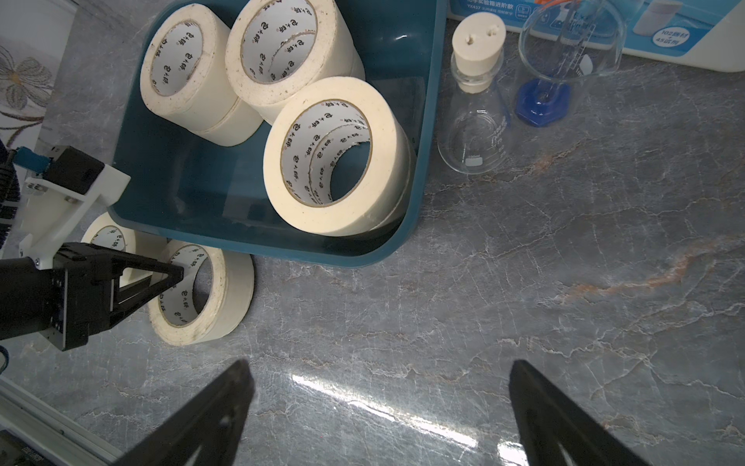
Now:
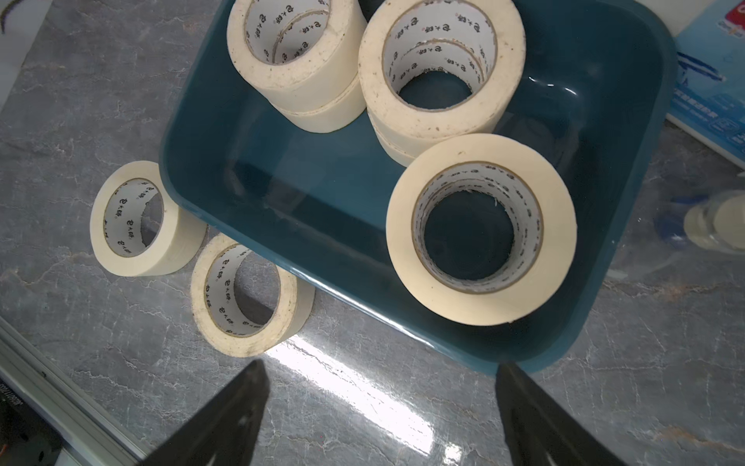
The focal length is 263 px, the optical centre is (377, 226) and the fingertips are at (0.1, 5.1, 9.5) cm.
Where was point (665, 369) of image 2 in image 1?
[555, 235]
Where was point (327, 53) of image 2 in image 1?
[205, 70]
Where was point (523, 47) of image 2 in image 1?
[334, 9]
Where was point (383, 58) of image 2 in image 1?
[242, 58]
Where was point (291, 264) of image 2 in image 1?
[213, 239]
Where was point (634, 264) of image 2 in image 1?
[505, 154]
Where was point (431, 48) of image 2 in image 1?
[295, 44]
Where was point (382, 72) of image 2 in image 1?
[243, 68]
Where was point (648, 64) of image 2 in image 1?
out of view
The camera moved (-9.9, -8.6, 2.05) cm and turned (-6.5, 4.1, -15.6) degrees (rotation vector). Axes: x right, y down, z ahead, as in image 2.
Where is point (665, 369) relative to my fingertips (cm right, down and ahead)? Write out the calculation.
Match in image 1: (555, 235)
Lens distortion: small
With the camera's turn undone = (555, 235) rotated by (6.5, -4.1, 15.6) degrees = (523, 249)
Shift in x = 523 - 665 = -142 px
Pixels from centre = 523 - 377 = 146 px
Depth = (focal length * move right - pixels from centre * move ahead) / shift = (263 * (-9.9) - 146 * 2.05) / (-142) = (-2603.7 - 299.3) / (-142) = -2903 / (-142) = 20.4 cm
Right of the camera ≈ 22.4 cm
Down from the camera ≈ 10.5 cm
Offset = (right, down, depth) - fingertips = (22.4, 10.5, 20.4) - (0.1, 5.1, 9.5) = (22.3, 5.4, 10.9) cm
Between the fingers? no
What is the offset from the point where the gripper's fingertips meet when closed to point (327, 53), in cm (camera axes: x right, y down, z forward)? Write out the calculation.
Match in image 1: (205, 70)
Lens distortion: small
With the camera's turn undone = (205, 70) rotated by (6.5, -4.1, 15.6) degrees = (220, -33)
Shift in x = 220 - 327 = -107 px
Pixels from centre = 220 - 377 = -157 px
Depth = (focal length * move right - pixels from centre * move ahead) / shift = (263 * (-9.9) - (-157) * 2.05) / (-107) = (-2603.7 - (-321.85)) / (-107) = -2281.85 / (-107) = 21.3 cm
Right of the camera ≈ -4.1 cm
Down from the camera ≈ -13.1 cm
Offset = (right, down, depth) - fingertips = (-4.1, -13.1, 21.3) - (0.1, 5.1, 9.5) = (-4.2, -18.2, 11.8) cm
Between the fingers? no
